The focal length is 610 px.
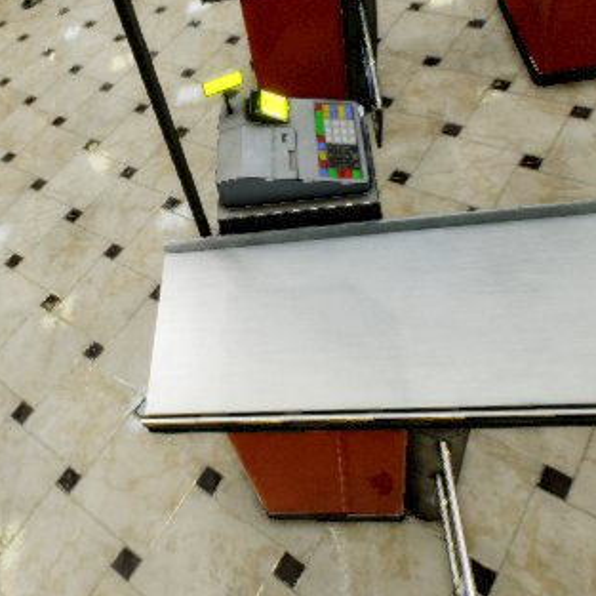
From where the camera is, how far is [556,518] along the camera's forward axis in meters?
2.40

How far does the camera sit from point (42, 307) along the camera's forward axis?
3.11m

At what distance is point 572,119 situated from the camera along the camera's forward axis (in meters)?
3.43

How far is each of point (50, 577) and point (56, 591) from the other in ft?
0.18

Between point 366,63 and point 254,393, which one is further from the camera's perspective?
point 366,63

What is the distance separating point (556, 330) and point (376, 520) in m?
1.06

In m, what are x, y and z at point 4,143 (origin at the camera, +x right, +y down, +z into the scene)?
(-2.08, -1.09, 3.95)

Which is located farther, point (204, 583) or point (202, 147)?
point (202, 147)

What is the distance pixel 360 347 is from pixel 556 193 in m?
1.91

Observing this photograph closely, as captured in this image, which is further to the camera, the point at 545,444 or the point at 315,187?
the point at 545,444

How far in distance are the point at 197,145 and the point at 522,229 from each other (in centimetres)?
232

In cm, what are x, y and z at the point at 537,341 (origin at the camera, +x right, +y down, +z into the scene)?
(57, 10, 168)

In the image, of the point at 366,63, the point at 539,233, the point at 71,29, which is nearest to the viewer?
the point at 539,233

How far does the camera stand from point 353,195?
1.90 m

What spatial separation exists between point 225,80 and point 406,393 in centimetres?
107

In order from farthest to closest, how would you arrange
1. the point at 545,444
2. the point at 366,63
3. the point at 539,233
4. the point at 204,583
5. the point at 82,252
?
1. the point at 82,252
2. the point at 366,63
3. the point at 545,444
4. the point at 204,583
5. the point at 539,233

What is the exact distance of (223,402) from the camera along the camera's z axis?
166cm

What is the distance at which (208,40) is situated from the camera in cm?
430

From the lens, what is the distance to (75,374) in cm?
287

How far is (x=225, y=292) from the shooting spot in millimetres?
1852

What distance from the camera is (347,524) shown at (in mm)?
2426

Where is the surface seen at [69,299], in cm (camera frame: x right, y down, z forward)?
(-123, 1, 312)

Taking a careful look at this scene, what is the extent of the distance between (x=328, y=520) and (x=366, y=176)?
1.29 m
